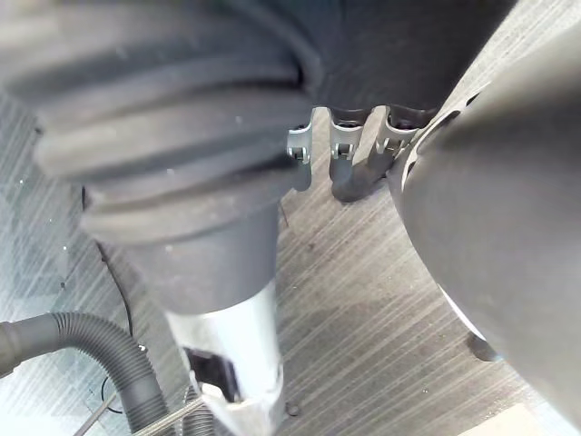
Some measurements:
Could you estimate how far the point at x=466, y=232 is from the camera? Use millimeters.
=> 79 millimeters
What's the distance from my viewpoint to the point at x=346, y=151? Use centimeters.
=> 18.0 centimeters
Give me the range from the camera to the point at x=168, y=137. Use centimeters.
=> 4.4 centimeters
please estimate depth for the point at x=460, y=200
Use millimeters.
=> 73 millimeters
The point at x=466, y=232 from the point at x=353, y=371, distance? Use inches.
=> 25.1 inches
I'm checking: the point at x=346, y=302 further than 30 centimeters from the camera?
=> Yes
